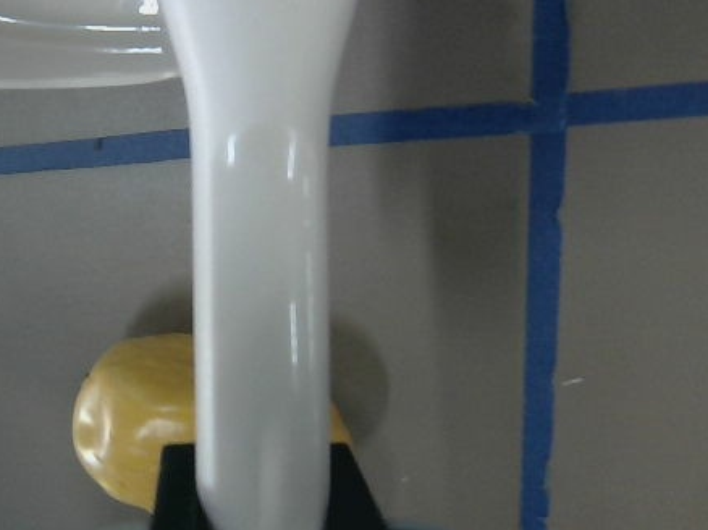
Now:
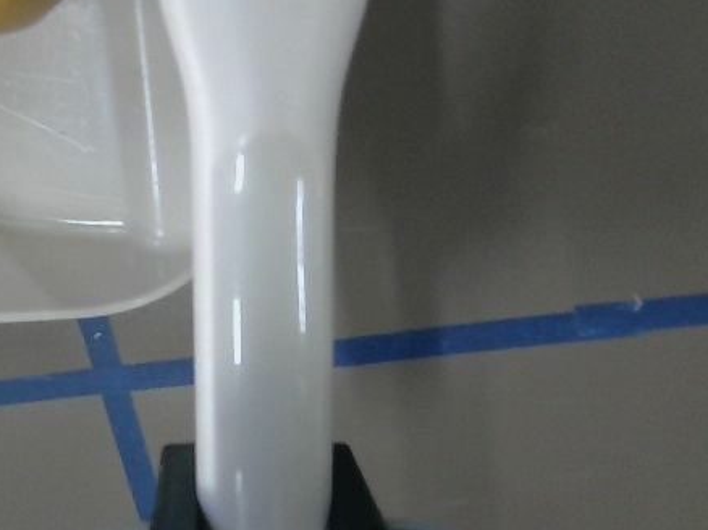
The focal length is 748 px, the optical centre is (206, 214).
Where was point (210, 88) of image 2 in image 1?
moved
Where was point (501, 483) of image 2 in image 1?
out of view
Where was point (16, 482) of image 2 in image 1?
out of view
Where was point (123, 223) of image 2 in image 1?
out of view
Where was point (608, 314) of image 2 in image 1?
out of view
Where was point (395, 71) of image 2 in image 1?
hidden
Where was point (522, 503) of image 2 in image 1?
out of view
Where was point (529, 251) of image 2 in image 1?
out of view
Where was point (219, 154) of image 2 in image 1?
moved
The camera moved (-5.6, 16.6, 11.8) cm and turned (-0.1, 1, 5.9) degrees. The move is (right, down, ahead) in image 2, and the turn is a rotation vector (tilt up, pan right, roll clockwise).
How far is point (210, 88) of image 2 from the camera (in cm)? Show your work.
Match in image 1: it moved, so can't triangulate
Estimated depth: about 11.7 cm
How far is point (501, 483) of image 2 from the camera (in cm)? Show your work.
Match in image 1: out of view, so can't triangulate
Estimated depth: about 23.0 cm
